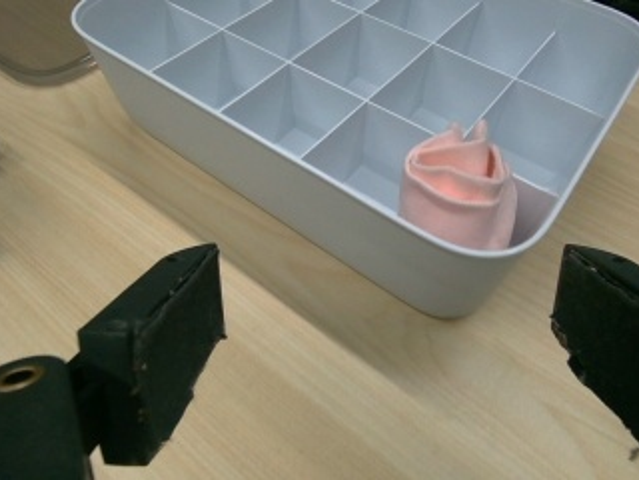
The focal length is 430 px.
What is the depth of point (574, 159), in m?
0.28
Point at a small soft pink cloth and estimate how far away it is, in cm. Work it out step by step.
Pixel: (458, 187)
Endpoints: (402, 185), (514, 185)
Size in the image = 514 - 402 = 112 px
Physical size ≈ 5.2 cm
Distance = focal length * physical size / size in the image = 430 * 5.2 / 112 = 20.0 cm
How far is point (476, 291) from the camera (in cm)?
20.6
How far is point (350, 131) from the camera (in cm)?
26.4
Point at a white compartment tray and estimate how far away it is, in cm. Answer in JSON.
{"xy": [294, 91], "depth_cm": 29.5}
